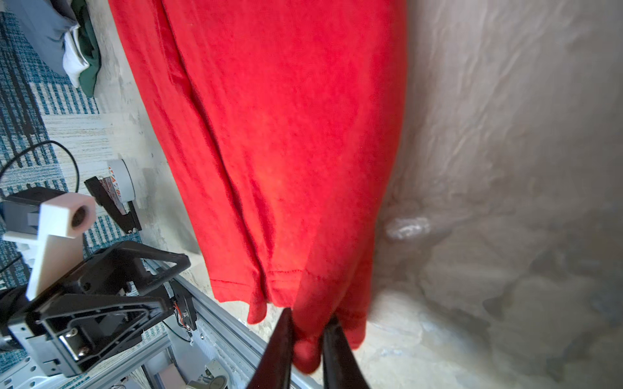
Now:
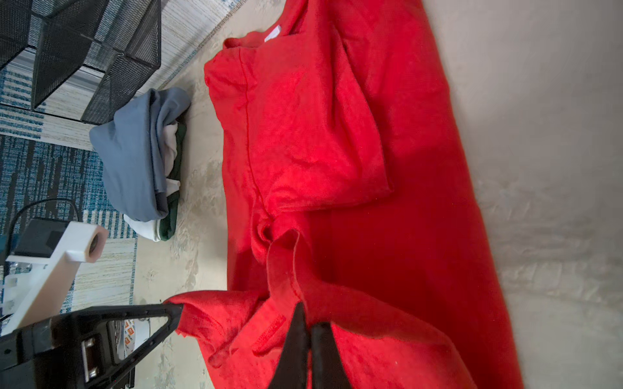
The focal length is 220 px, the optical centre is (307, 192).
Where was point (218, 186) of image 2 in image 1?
out of view
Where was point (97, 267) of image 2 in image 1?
[73, 142]
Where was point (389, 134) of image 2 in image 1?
out of view
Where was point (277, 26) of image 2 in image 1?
out of view
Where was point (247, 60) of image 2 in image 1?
out of view
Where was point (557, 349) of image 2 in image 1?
out of view
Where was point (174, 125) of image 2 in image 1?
out of view
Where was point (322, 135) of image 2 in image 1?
out of view
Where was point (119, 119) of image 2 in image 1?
out of view
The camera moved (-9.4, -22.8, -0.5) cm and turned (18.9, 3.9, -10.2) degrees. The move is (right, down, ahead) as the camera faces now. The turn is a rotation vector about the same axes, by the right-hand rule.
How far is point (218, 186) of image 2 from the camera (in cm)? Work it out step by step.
In image 1: out of view, so can't triangulate
Depth ≈ 33.4 cm
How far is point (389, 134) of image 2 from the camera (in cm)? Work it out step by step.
In image 1: out of view, so can't triangulate
Depth ≈ 16.4 cm
